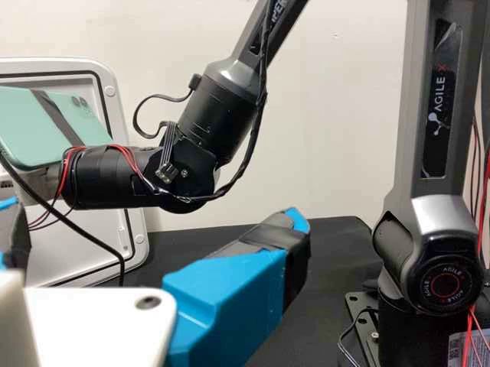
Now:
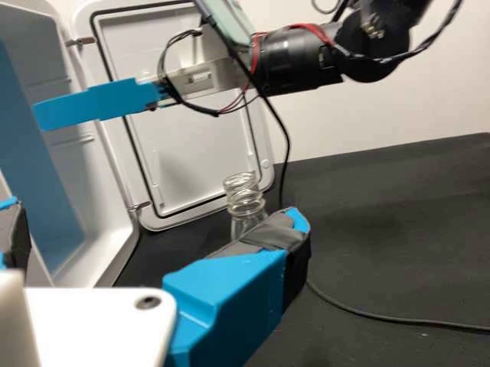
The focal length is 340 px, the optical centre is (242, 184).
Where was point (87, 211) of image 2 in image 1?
out of view
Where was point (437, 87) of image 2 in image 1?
[310, 172]
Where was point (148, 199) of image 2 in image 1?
out of view
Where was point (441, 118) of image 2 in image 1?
[314, 200]
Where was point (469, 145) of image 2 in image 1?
[334, 229]
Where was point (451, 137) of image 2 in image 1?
[323, 217]
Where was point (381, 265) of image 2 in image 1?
out of view
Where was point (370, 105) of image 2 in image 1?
[252, 182]
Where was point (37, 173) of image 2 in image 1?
out of view
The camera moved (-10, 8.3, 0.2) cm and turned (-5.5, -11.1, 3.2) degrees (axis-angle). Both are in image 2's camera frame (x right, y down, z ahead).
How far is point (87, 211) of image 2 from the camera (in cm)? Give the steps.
Same point in image 1: out of view, so can't triangulate
Depth by eye ≈ 54.8 cm
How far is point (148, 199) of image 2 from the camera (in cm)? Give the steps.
Same point in image 1: out of view, so can't triangulate
Depth by eye ≈ 56.5 cm
